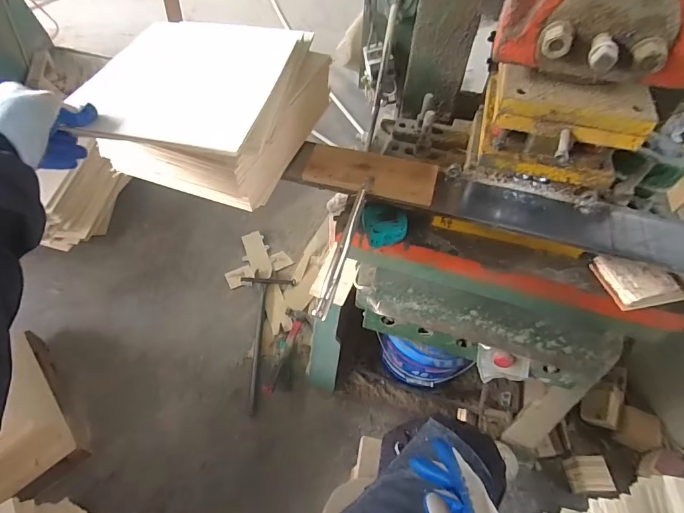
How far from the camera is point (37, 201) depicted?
36.7 centimetres

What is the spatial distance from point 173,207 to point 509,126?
5.014 ft

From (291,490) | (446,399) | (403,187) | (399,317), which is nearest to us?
(403,187)

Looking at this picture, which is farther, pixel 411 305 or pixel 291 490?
pixel 291 490

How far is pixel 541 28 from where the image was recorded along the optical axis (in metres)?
0.460

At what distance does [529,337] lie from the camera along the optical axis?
672 mm

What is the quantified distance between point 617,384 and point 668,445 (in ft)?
0.689

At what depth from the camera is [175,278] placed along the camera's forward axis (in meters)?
1.583

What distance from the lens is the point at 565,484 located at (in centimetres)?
121.8

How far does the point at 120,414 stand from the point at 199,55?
1.147 meters

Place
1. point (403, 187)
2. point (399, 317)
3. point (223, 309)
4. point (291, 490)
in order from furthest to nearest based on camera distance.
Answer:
point (223, 309) > point (291, 490) > point (399, 317) > point (403, 187)

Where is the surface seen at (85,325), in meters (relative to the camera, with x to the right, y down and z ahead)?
(-0.979, 0.264, 1.442)

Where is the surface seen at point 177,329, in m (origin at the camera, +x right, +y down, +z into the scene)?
(-0.618, 0.271, 1.443)

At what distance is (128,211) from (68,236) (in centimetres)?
26.9

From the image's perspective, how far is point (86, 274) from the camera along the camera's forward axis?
1587mm

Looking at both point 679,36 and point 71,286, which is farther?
point 71,286

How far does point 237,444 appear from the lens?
1211 millimetres

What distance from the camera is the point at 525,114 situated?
49.7cm

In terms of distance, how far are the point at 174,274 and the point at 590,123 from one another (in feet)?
4.893

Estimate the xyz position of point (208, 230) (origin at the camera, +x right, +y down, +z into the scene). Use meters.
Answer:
(-0.582, -0.110, 1.684)

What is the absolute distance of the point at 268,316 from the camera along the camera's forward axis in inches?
58.54

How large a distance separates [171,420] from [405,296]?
3.109 ft
